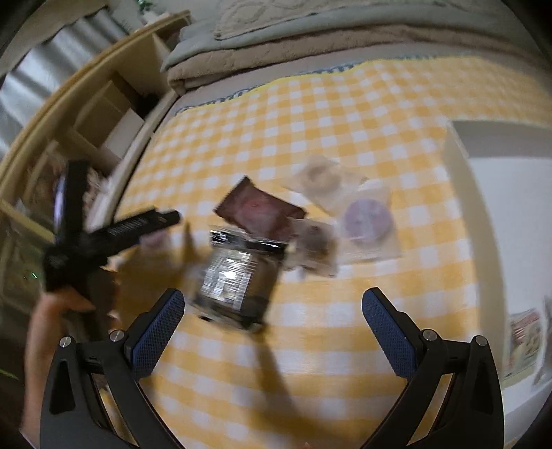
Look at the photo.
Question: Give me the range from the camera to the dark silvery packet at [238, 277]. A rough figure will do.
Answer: 0.17m

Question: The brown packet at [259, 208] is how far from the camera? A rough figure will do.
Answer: 0.22m

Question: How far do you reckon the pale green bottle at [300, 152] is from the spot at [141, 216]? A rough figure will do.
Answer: No pale green bottle in this image

